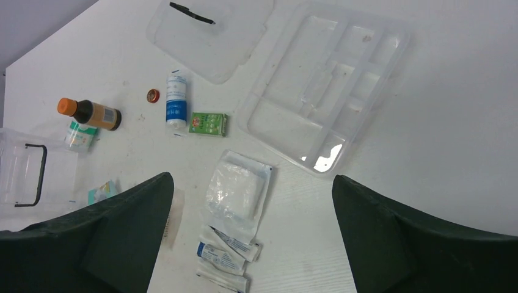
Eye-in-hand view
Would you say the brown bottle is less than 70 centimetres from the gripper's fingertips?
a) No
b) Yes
b
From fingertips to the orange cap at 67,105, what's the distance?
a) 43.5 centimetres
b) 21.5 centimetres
a
